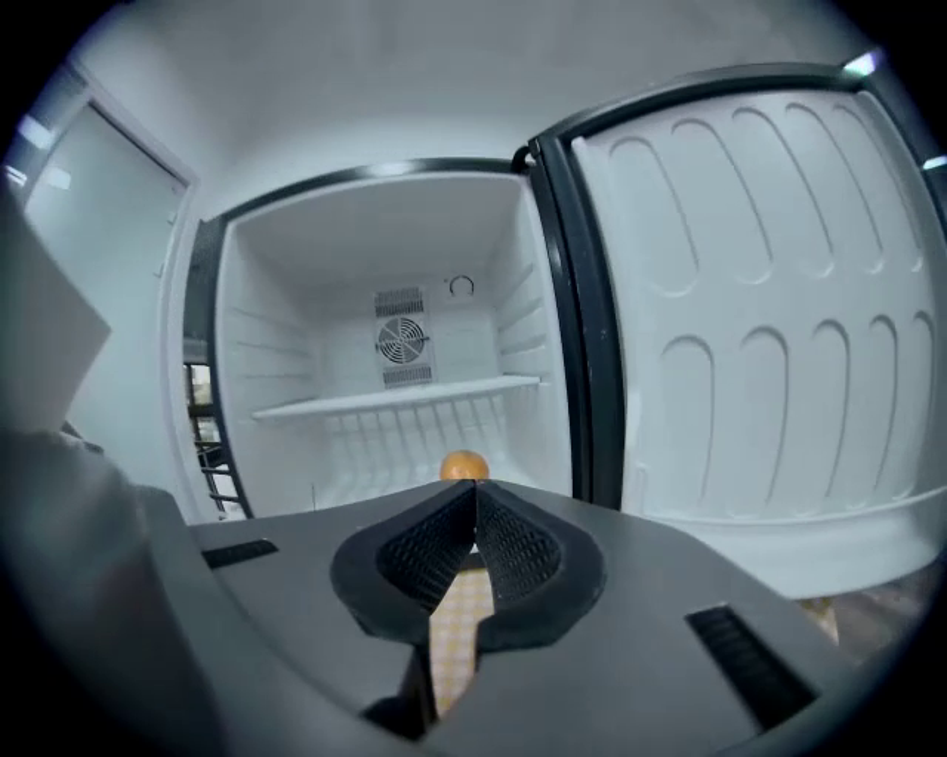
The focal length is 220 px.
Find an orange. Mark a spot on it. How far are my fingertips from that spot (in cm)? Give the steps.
Where the fingertips would meet: at (461, 478), depth ≈ 10.7 cm
Orange: at (462, 466), depth ≈ 27.7 cm
Ahead = object depth - fingertip depth = 27.7 - 10.7 = 17.0 cm
Right of the fingertips ≈ -0.9 cm
Down from the fingertips ≈ 6.9 cm
Total distance = √(ahead² + right² + down²) = √(17.0² + (-0.9)² + 6.9²) = 18.4 cm
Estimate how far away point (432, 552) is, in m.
0.069
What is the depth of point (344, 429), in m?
0.387
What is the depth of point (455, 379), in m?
0.408
